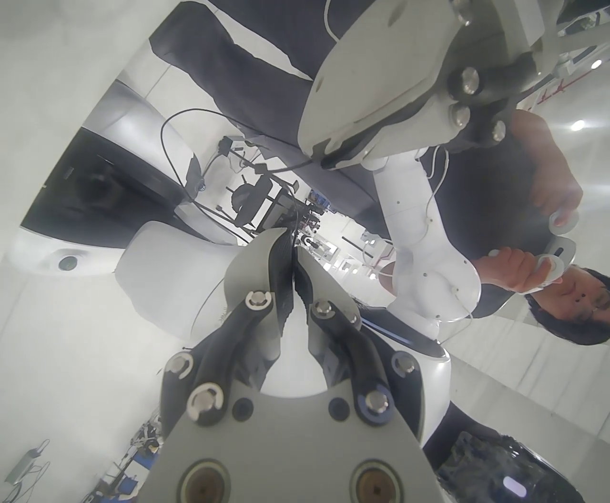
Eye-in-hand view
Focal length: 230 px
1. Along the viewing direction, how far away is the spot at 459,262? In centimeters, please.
38.2 centimeters
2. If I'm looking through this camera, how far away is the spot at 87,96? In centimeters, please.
17.9 centimeters
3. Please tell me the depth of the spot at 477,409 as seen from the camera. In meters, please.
4.160 meters
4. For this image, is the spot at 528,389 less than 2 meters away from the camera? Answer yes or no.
No
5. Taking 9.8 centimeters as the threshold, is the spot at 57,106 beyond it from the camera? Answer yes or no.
Yes
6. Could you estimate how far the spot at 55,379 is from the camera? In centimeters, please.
133.7 centimeters
